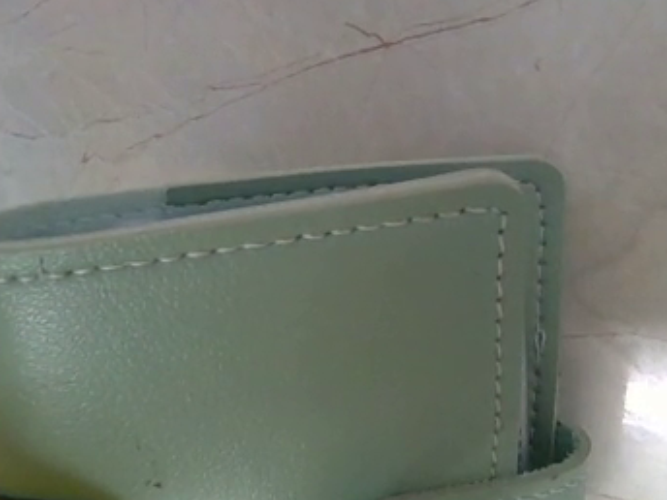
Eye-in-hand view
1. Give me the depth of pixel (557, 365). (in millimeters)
112 mm
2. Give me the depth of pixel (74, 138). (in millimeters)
166 mm
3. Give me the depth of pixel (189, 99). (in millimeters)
147 mm
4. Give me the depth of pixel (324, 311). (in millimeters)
93 mm
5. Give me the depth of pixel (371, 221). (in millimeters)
91 mm
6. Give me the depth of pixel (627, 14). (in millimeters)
103 mm
